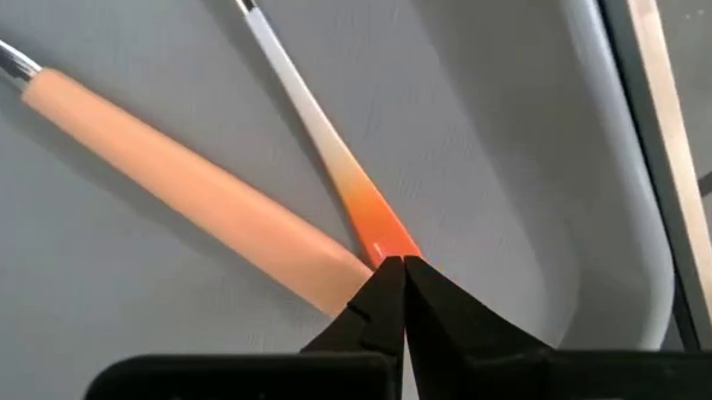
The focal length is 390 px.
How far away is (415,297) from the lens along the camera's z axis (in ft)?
0.276

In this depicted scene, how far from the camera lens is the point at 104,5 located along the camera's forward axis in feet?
0.283

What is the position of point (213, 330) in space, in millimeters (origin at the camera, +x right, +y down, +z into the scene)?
(-41, 38, 114)

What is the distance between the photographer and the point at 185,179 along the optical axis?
0.096m

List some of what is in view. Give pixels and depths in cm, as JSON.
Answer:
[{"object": "fork", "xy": [183, 179], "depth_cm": 9.6}]

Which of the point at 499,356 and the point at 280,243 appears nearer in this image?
the point at 499,356

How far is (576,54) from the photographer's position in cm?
9.0

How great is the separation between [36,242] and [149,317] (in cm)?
3.3

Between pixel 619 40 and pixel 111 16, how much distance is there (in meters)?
0.114

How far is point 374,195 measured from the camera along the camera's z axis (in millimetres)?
105

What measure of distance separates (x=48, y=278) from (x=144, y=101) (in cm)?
5.4

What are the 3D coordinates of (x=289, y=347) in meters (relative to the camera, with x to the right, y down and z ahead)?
(-0.020, 0.045, 0.120)

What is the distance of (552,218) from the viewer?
0.113 metres

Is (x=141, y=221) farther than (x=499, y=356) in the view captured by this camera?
Yes

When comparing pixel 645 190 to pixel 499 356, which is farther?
pixel 645 190

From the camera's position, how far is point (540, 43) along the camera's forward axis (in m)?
0.092

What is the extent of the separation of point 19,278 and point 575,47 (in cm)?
14.9

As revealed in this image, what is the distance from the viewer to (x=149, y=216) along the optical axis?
4.00 inches
